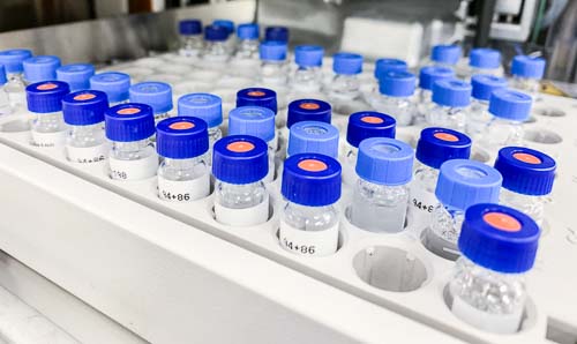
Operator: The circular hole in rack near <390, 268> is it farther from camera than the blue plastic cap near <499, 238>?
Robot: yes
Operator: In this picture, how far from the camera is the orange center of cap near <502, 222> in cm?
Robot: 11.9 cm or so.
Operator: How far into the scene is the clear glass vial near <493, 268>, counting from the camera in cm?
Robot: 11.6 cm from the camera.
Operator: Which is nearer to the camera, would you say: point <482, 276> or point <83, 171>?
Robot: Point <482, 276>, I think.
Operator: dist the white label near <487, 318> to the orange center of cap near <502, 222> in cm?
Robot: Around 1.5 cm.
